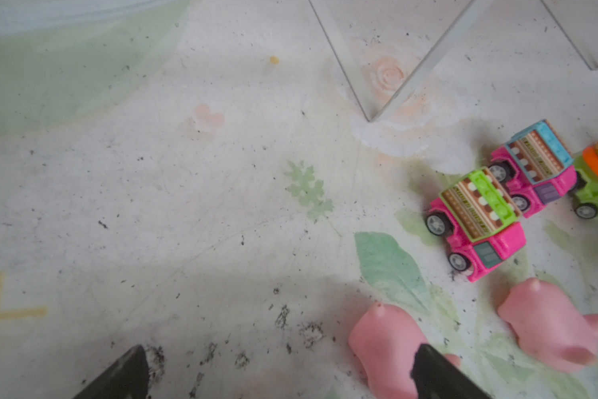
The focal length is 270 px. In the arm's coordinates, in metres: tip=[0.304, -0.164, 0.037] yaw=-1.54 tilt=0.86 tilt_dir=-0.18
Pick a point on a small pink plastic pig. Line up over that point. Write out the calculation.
Small pink plastic pig: at (559, 335)
Where the gripper would land: (266, 356)
Gap right in the picture ≈ 0.142 m
Gap up in the picture ≈ 0.007 m
Picture right, in the arm's axes = (cos(yaw), sin(yaw)) = (cos(-1.54), sin(-1.54)) = (0.031, -1.000)
Picture up, in the arm's axes = (-sin(yaw), cos(yaw)) = (1.000, 0.031)
Move = gap right * picture right + gap up * picture up = 0.142 * (0.031, -1.000) + 0.007 * (1.000, 0.031) = (0.011, -0.142) m
Target = tip + move = (0.304, -0.164) + (0.011, -0.142) = (0.315, -0.306) m
Length of the move = sqrt(0.011^2 + (-0.142)^2) = 0.142 m
Already lined up (within 0.02 m)? 0.142 >= 0.02, so no
